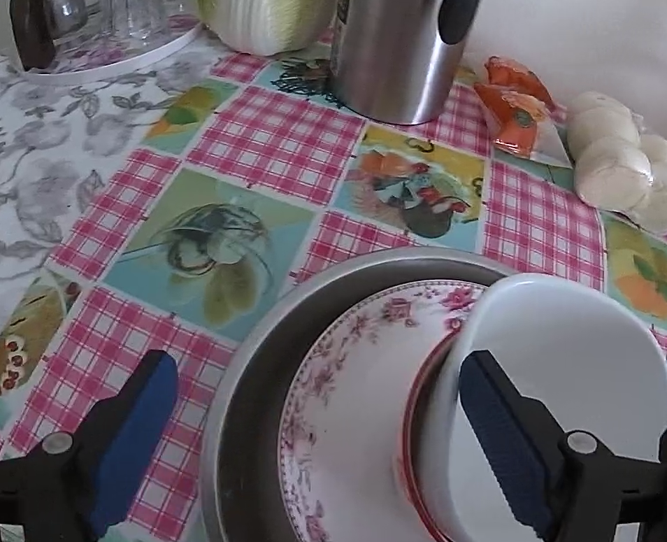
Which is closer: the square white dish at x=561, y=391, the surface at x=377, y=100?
It looks like the square white dish at x=561, y=391 is nearer.
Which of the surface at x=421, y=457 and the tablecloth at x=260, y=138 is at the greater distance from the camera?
The tablecloth at x=260, y=138 sits farther back.
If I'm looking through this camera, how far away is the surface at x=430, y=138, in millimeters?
It's roughly 384 mm from the lens.
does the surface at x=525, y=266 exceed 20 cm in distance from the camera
Yep
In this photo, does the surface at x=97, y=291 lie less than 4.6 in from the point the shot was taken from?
Nope
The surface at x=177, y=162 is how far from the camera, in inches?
Around 12.7 in.
